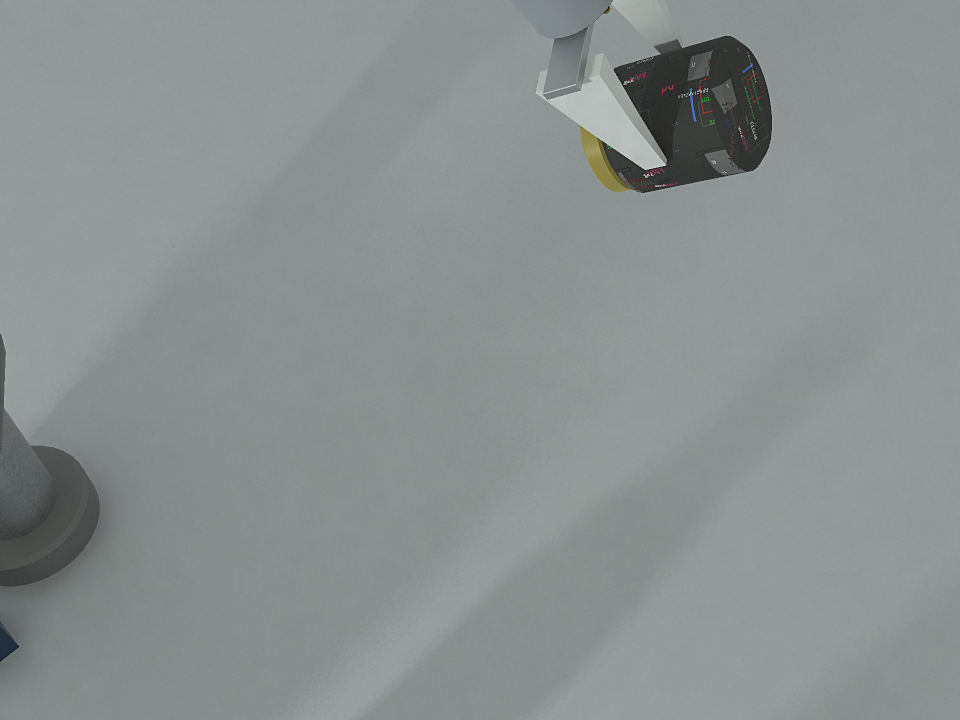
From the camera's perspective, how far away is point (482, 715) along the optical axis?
797 millimetres

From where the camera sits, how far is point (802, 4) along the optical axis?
1.28 meters

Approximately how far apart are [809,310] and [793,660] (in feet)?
1.10

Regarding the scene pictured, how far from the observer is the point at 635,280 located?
1039 millimetres

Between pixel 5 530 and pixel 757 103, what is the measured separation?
63.5 centimetres

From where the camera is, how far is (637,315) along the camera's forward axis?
1014 millimetres

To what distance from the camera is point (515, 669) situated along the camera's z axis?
0.82 metres

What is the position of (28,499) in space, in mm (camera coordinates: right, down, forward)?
(-345, 107, 849)

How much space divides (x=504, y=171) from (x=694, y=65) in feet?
1.55

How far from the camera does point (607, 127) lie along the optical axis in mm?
661

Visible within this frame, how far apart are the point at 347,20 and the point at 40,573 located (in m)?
0.74

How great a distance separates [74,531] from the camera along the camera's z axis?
0.87 m

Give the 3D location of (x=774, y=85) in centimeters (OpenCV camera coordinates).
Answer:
(31.7, -29.6, 119.7)

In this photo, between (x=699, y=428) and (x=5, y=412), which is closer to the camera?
(x=5, y=412)

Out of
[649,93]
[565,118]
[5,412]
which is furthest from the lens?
[565,118]

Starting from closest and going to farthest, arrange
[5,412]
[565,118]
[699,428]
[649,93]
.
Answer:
1. [649,93]
2. [5,412]
3. [699,428]
4. [565,118]

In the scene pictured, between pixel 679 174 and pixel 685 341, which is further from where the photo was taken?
pixel 685 341

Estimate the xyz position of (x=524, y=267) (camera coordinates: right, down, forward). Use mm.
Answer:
(42, -88, 1057)

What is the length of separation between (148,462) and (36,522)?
0.11 meters

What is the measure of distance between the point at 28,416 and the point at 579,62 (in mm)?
622

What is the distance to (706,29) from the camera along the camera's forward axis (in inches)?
49.71

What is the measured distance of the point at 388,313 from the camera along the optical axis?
1.03 meters

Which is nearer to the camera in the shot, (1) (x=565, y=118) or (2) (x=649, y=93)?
(2) (x=649, y=93)
